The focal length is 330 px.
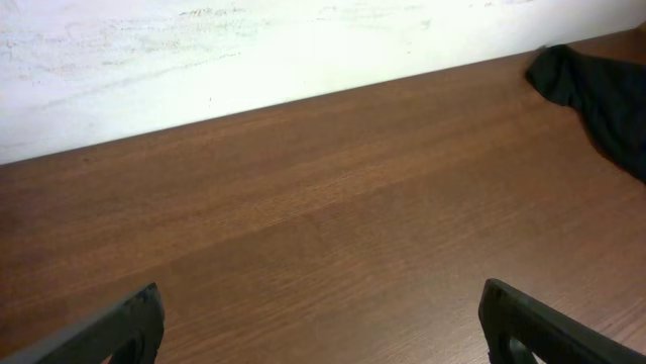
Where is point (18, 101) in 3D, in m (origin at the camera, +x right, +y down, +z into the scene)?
(-0.255, -0.068, 0.271)

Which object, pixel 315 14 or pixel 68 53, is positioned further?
pixel 315 14

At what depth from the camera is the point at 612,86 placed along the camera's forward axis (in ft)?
1.85

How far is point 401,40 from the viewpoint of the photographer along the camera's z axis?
0.41 meters

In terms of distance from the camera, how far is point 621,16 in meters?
0.63

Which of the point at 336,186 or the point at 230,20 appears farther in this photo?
the point at 336,186

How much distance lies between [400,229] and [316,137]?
0.499 feet

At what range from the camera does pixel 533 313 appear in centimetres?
7.3

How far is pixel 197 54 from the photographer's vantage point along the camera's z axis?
0.995 ft

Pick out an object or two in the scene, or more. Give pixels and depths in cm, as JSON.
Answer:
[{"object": "black garment", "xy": [596, 85], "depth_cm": 55.0}]

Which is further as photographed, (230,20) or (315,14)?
(315,14)

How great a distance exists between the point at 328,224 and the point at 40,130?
296mm

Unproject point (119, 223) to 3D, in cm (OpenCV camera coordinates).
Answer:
(-20.3, 4.1, 32.2)

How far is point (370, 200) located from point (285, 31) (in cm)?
20.6

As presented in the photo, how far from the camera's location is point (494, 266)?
0.39 metres

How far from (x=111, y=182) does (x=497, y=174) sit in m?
0.47

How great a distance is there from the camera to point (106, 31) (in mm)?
250

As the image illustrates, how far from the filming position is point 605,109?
1.762 feet
